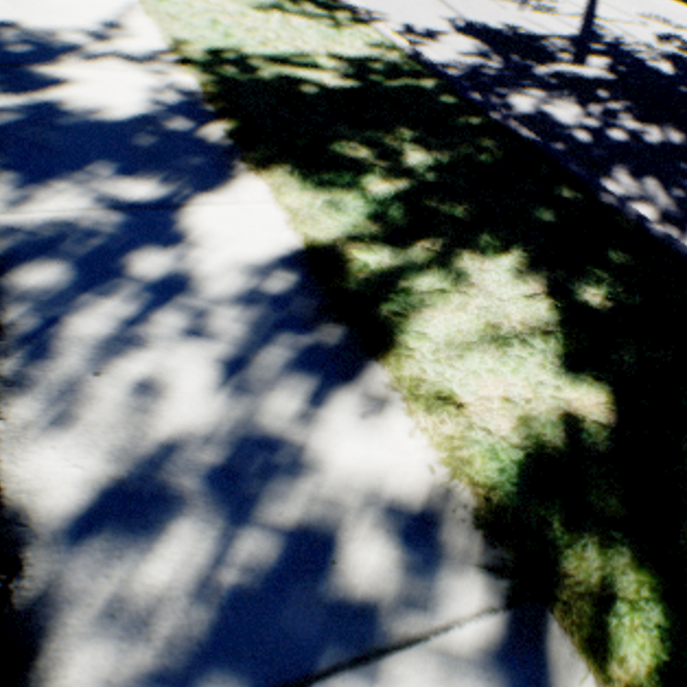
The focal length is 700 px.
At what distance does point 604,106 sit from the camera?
6.05 m

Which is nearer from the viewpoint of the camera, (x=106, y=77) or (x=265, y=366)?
(x=265, y=366)

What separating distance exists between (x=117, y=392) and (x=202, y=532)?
600 millimetres

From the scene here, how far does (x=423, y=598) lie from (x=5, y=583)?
0.94 m

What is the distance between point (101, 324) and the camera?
8.27 feet

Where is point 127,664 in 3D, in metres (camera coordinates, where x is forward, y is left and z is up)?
(1.59, 0.44, -0.67)

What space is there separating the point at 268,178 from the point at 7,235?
118 cm

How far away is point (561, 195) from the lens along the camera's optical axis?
3930mm

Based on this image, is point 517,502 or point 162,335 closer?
point 517,502

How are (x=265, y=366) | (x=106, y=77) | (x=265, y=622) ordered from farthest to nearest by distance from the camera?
1. (x=106, y=77)
2. (x=265, y=366)
3. (x=265, y=622)

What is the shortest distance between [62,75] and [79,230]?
182 cm

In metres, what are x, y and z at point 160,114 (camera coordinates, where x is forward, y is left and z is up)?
(4.08, 0.95, 1.25)

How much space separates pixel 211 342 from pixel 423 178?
1.86 metres

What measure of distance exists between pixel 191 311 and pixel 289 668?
4.56 feet

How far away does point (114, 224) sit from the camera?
3065 millimetres

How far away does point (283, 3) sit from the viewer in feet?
21.9

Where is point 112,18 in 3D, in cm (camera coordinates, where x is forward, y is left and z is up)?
(542, 159, 233)

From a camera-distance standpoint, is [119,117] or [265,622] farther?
[119,117]

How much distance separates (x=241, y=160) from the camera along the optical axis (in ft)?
12.3

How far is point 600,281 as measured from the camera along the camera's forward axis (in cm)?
316

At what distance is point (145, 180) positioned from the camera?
3.42 meters

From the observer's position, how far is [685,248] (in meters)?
3.58

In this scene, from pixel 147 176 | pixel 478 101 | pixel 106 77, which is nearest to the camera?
pixel 147 176
